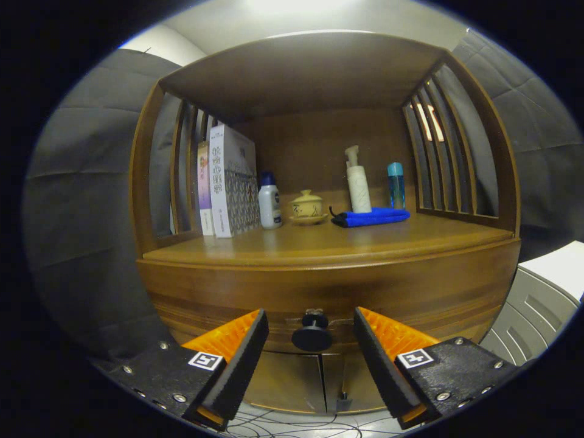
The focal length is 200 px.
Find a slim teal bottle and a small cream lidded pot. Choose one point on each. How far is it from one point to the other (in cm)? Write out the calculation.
Slim teal bottle: pixel (396, 185), depth ≈ 40.7 cm
Small cream lidded pot: pixel (307, 207), depth ≈ 40.4 cm
Offset across the image ≈ 20.7 cm
Depth offset = 40.7 − 40.4 = 0.3 cm
Straight-line distance = √(offset across the image² + depth offset²) = √(20.7² + 0.3²) = 20.7 cm
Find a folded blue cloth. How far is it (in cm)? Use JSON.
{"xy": [373, 217], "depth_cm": 35.1}
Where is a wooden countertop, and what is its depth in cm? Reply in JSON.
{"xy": [333, 240], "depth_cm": 25.7}
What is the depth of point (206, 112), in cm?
37.9
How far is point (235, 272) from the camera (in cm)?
19.4
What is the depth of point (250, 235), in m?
0.340
